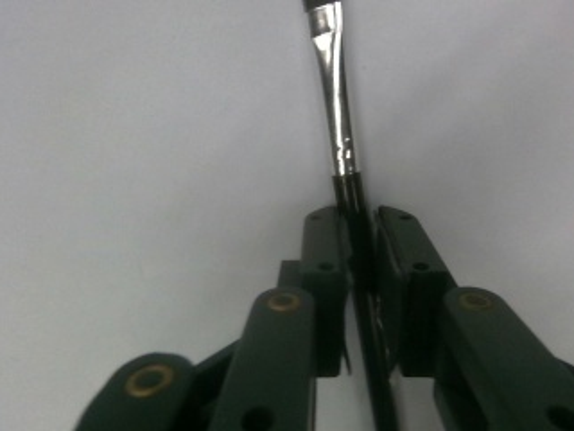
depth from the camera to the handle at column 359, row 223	92 millimeters
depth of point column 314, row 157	102 millimeters
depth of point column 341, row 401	113 millimeters
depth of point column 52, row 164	108 millimeters
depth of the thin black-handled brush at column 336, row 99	98 millimeters
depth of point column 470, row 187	101 millimeters
